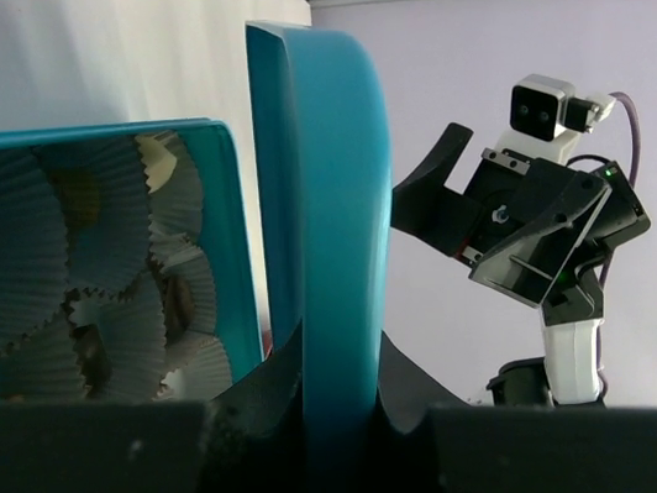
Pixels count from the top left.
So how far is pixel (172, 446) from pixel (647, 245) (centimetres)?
~110.6 centimetres
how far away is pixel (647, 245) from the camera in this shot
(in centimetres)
~93.2 centimetres
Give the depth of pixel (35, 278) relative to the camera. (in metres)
~0.165 metres
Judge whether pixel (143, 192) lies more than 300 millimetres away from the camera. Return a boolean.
False
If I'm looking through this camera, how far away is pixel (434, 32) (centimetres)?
~88.6 centimetres
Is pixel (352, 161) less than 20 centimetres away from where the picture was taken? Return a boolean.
True
